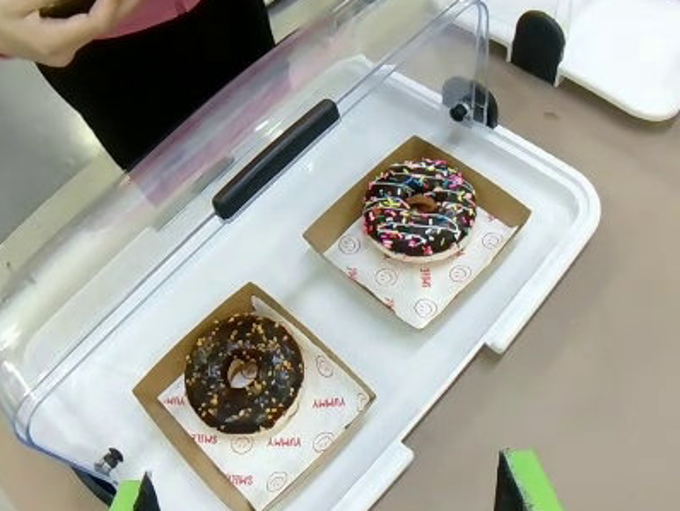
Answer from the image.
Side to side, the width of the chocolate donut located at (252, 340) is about 91 mm.
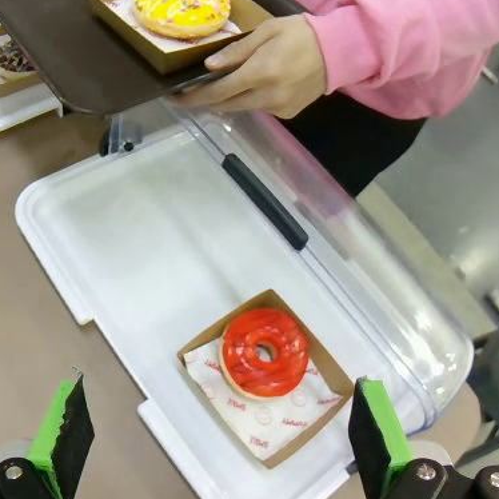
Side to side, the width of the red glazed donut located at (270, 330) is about 88 mm.
